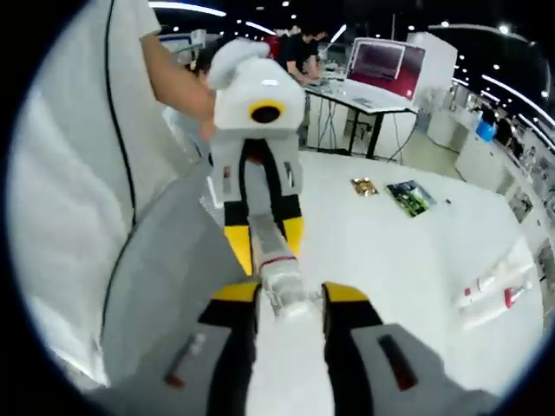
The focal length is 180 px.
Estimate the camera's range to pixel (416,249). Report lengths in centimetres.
roughly 31 cm

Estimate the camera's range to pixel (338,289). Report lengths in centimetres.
roughly 10 cm

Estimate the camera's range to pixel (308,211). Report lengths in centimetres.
roughly 38 cm

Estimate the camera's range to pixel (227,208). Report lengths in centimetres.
roughly 15 cm

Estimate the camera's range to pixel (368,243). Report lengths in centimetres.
roughly 32 cm

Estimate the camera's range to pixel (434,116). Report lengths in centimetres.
roughly 247 cm

